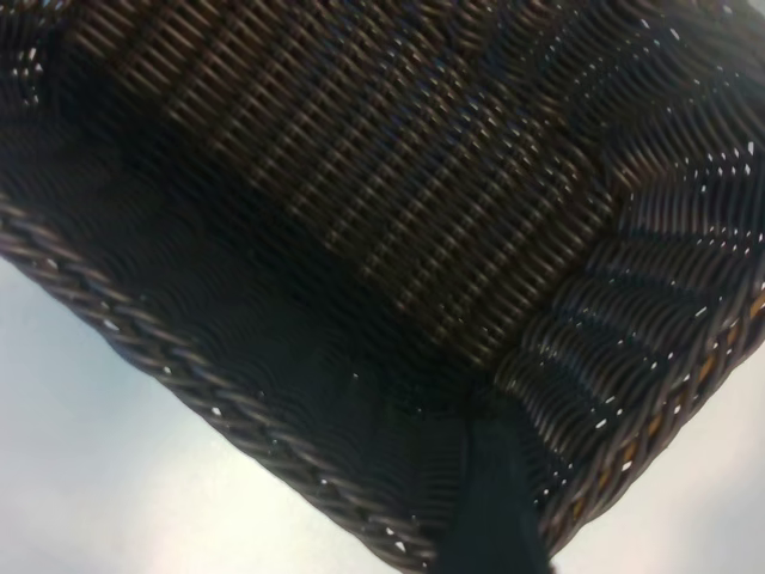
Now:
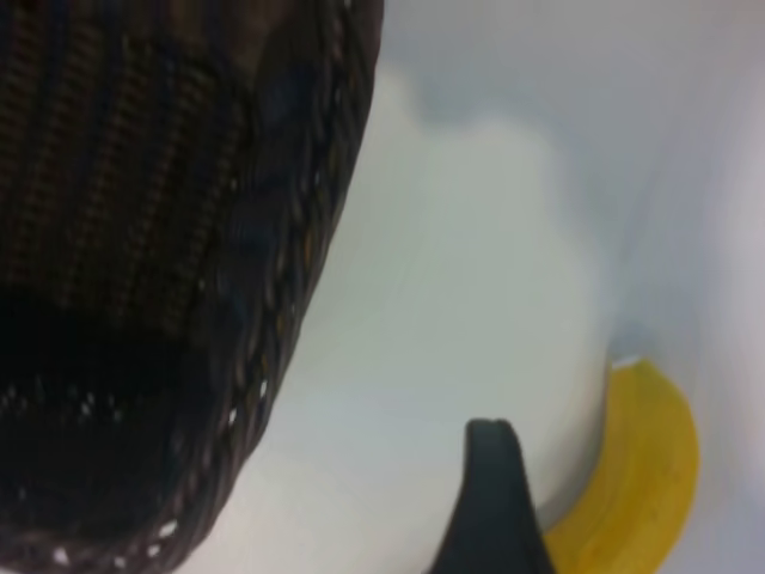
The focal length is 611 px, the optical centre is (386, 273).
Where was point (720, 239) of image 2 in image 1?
out of view
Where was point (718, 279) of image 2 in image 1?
out of view
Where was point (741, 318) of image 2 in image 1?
out of view
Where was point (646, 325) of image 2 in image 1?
out of view
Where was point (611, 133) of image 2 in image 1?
out of view
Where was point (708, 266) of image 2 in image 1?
out of view
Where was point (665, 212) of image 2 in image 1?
out of view
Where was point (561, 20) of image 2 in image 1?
out of view
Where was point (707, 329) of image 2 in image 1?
out of view
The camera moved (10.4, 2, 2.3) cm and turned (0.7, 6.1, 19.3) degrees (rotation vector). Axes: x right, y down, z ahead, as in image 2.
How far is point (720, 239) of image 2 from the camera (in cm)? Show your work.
In image 1: out of view, so can't triangulate
Depth by eye ≈ 30.1 cm
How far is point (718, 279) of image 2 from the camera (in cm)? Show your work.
In image 1: out of view, so can't triangulate
Depth by eye ≈ 30.2 cm
